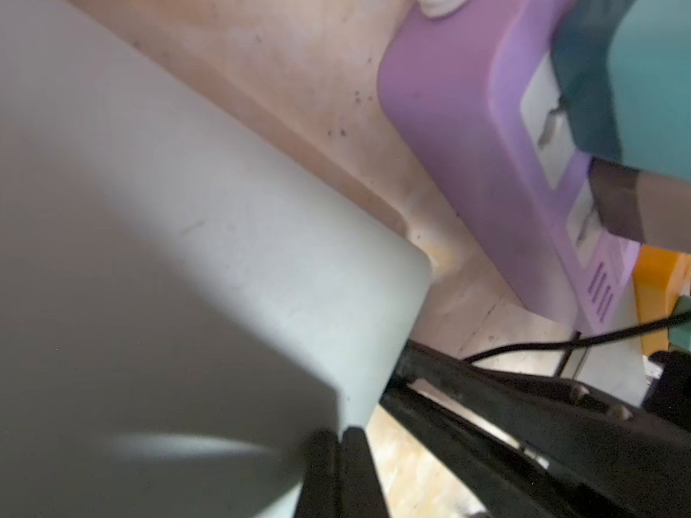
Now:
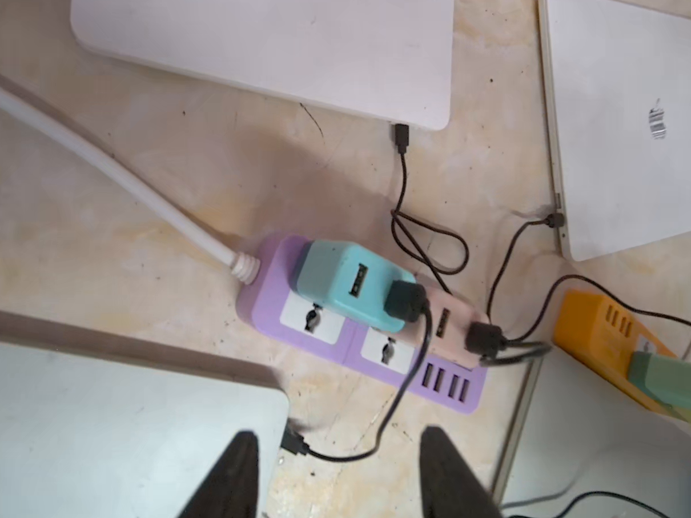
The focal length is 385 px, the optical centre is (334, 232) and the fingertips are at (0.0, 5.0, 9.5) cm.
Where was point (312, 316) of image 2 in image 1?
[548, 121]
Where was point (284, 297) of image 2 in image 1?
[530, 73]
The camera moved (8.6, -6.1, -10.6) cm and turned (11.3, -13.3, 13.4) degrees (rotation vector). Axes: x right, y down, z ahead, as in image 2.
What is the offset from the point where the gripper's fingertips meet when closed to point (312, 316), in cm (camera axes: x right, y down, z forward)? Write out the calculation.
Same point in image 1: (548, 121)
Lens distortion: small
Corrected for the turn = (548, 121) rotated by (-11.3, 13.3, -13.4) degrees = (639, 126)
Parallax in x = 639 - 312 = 327 px
Pixels from centre = 639 - 334 = 305 px
Depth = (focal length * move right - pixels from centre * move ahead) / parallax = (385 * 8.6 - 305 * (-10.6)) / 327 = (3311 - (-3233)) / 327 = 6544 / 327 = 20.0 cm
Right of the camera ≈ -1.2 cm
Down from the camera ≈ 4.1 cm
Offset = (right, down, depth) - fingertips = (-1.2, 4.1, 20.0) - (0.0, 5.0, 9.5) = (-1.2, -0.9, 10.5) cm
Between the fingers? no
